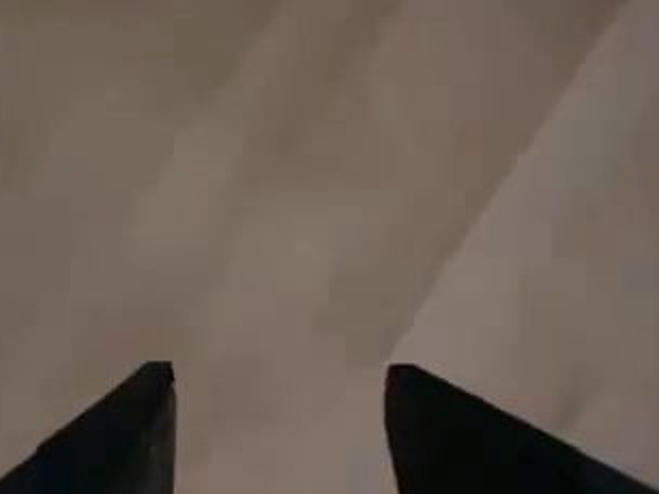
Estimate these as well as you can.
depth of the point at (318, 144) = 310 mm
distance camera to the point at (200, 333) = 289 mm
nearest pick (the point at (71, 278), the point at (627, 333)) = the point at (71, 278)
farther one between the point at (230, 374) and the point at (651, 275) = the point at (651, 275)
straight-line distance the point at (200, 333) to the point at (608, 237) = 190 mm
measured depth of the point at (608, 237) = 340 mm
